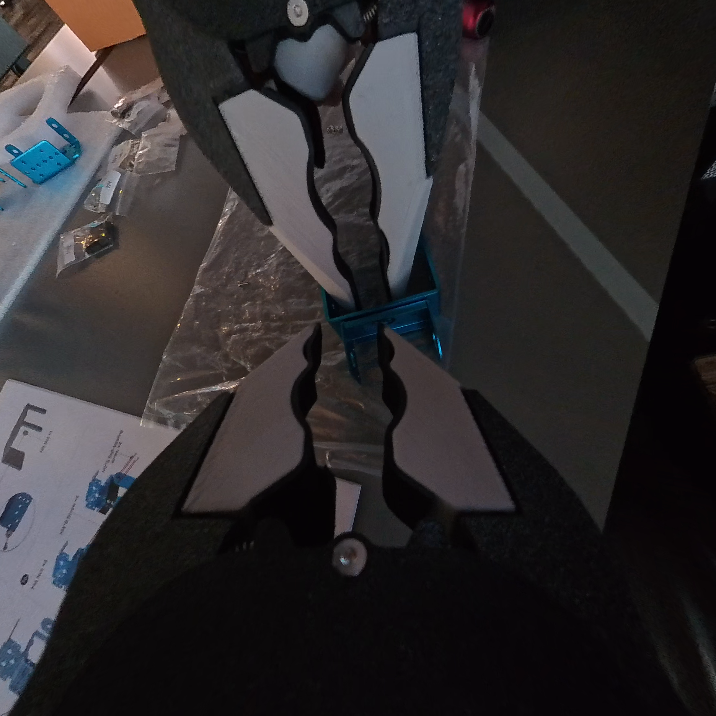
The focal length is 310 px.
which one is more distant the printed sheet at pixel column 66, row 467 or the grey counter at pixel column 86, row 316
My answer is the grey counter.
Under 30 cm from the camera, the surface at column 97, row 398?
Yes
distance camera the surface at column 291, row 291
Its depth is about 19.2 cm.
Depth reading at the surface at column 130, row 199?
That's 26.6 cm.
